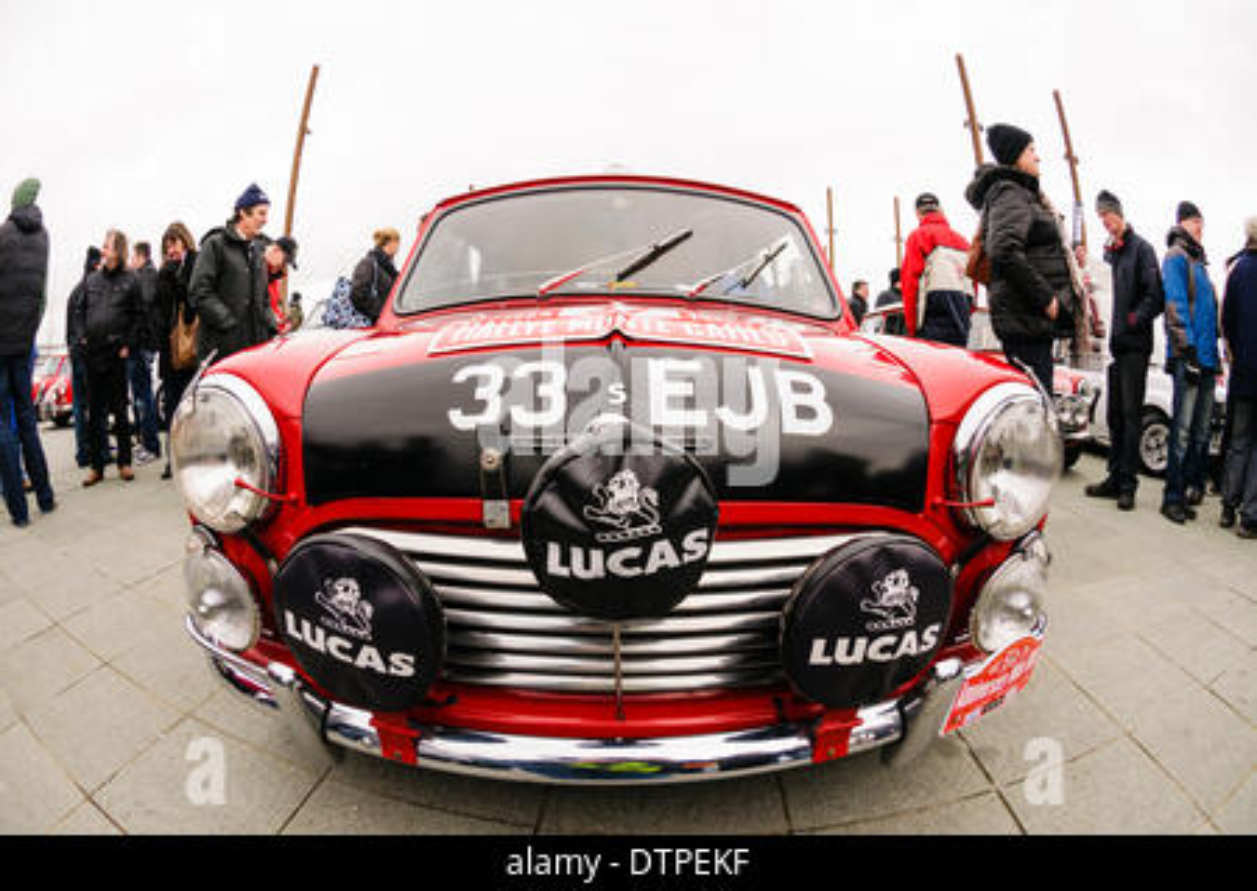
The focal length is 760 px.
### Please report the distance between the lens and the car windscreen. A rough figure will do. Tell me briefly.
That's 7 feet.

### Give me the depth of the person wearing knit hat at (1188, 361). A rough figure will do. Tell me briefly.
Approximately 11 feet.

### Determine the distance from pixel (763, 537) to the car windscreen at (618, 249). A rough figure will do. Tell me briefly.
Close to 3 feet.

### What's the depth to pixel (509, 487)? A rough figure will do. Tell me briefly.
Looks like 4 feet.

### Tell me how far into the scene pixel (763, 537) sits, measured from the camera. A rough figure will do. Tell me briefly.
Pixel (763, 537) sits about 4 feet away.

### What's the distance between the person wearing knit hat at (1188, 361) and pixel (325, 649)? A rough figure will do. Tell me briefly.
13 feet

